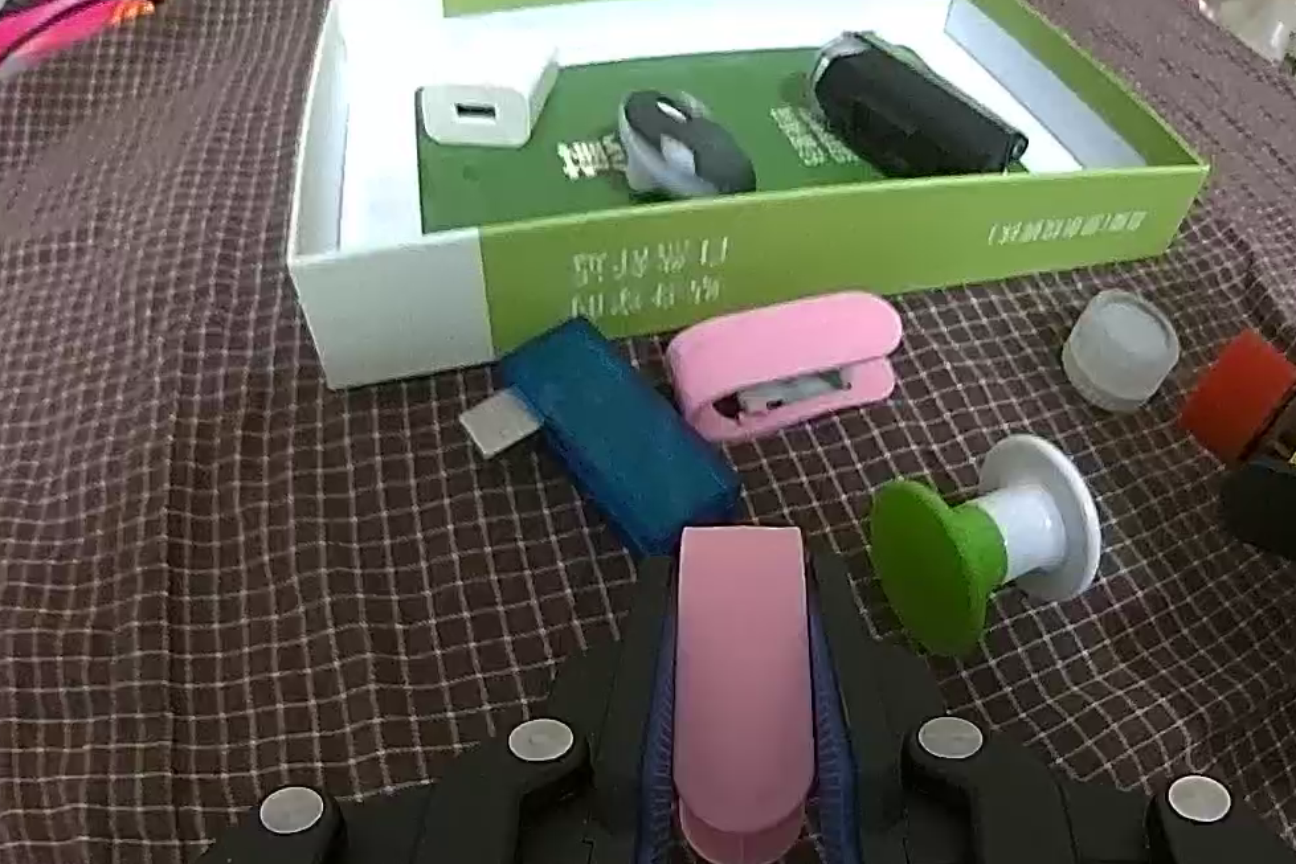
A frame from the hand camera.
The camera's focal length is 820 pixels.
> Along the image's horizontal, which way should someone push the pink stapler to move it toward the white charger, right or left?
left
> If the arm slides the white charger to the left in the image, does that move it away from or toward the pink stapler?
away from
